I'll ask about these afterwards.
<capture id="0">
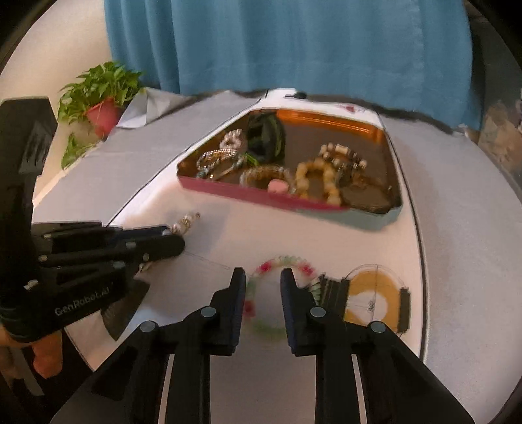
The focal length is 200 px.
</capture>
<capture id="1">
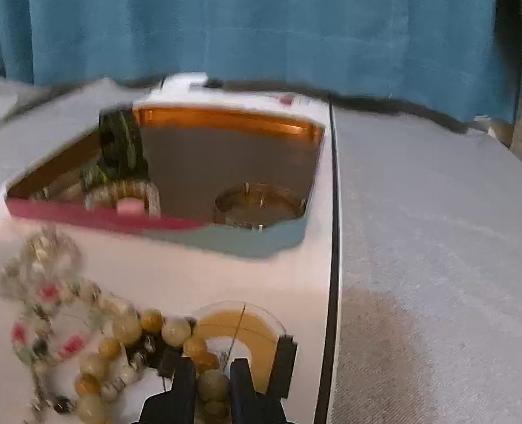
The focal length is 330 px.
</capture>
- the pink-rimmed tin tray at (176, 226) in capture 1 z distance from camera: 18.4 cm
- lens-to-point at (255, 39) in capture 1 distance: 49.8 cm
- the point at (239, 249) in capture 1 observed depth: 18.4 cm
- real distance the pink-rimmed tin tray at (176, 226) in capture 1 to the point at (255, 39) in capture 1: 43.3 cm
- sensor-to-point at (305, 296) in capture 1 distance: 16.5 cm
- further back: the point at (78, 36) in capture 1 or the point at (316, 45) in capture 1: the point at (78, 36) in capture 1
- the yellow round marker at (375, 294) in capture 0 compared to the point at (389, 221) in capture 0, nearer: the yellow round marker at (375, 294) in capture 0
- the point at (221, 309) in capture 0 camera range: 8.0 cm
